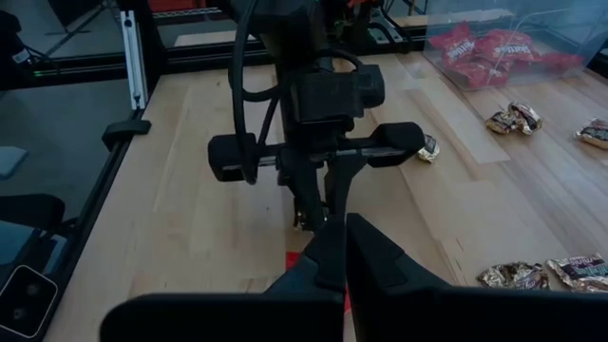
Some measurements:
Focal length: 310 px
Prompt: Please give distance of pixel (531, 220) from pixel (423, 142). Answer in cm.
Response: Roughly 14.2 centimeters

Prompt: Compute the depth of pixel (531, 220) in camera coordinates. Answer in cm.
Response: Roughly 29.9 centimeters

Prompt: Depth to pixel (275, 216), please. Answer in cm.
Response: Roughly 31.6 centimeters

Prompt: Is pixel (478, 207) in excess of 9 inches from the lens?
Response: Yep

